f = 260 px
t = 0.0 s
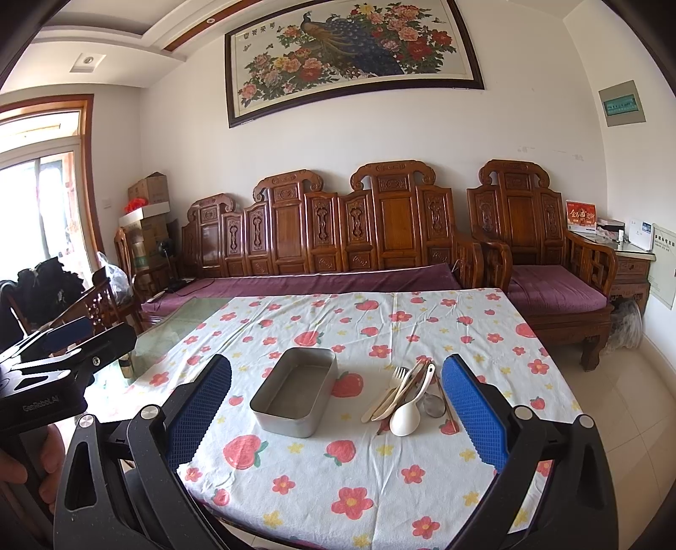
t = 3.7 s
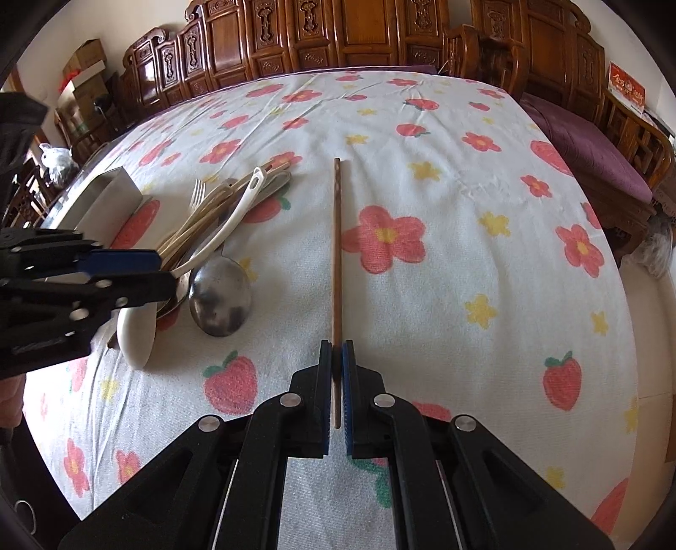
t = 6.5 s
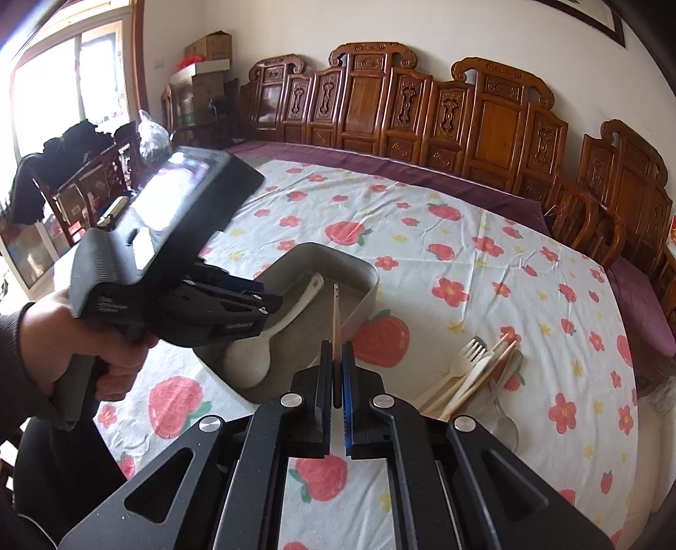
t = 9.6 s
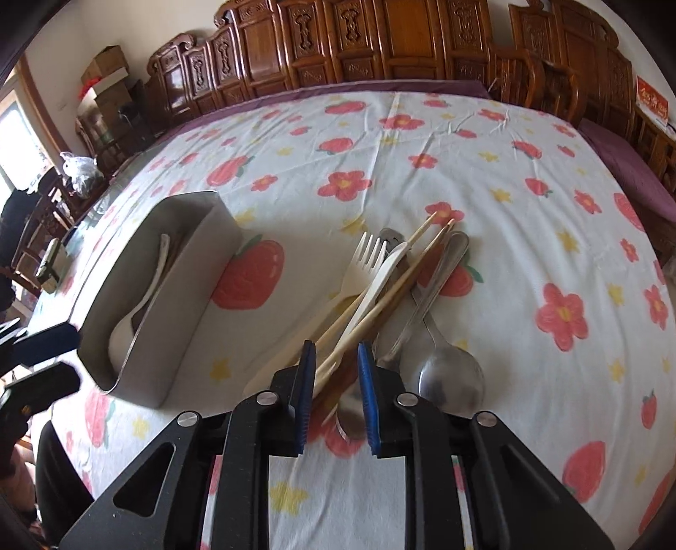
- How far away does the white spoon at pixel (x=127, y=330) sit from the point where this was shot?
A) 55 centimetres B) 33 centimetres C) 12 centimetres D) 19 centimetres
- D
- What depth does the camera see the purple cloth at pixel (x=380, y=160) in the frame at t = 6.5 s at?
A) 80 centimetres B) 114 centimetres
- B
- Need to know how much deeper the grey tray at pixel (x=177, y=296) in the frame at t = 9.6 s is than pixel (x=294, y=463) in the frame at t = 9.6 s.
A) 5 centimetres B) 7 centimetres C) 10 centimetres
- A
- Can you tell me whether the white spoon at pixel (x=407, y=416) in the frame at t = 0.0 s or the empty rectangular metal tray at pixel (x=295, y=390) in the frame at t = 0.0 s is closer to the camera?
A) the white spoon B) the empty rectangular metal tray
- A
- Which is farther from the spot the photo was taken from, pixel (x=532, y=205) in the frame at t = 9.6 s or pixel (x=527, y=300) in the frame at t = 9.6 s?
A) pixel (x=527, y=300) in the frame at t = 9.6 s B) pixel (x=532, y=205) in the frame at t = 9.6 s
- B
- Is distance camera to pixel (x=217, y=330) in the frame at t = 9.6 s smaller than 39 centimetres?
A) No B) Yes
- B
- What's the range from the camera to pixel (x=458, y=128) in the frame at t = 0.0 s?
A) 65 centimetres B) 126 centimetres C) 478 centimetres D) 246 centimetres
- B
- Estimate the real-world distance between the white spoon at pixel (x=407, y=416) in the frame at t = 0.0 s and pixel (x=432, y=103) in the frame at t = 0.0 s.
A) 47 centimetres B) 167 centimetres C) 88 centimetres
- B
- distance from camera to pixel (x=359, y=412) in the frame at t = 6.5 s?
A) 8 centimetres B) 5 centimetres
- A
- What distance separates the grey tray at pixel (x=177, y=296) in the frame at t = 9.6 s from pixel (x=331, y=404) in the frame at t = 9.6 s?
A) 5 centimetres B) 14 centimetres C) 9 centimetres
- B
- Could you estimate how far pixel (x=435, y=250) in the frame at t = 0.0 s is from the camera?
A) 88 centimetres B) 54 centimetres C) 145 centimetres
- C
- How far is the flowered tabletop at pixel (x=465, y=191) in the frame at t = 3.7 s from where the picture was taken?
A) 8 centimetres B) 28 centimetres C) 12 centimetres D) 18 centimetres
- D
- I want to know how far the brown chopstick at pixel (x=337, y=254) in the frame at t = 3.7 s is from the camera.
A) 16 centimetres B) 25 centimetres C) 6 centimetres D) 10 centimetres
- A
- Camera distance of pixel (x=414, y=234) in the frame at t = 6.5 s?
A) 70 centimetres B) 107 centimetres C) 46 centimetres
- C
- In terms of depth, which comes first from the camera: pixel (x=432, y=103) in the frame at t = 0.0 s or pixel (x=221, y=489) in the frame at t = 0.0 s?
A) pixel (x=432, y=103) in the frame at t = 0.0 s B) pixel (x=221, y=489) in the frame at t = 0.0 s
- B
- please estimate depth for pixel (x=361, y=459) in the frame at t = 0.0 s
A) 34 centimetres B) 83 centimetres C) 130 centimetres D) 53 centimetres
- A
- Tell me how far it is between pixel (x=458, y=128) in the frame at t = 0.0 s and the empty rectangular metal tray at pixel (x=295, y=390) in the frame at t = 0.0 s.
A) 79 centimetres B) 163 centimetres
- B
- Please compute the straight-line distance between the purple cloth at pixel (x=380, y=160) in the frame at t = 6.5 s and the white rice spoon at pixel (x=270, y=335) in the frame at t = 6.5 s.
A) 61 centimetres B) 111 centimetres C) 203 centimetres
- B
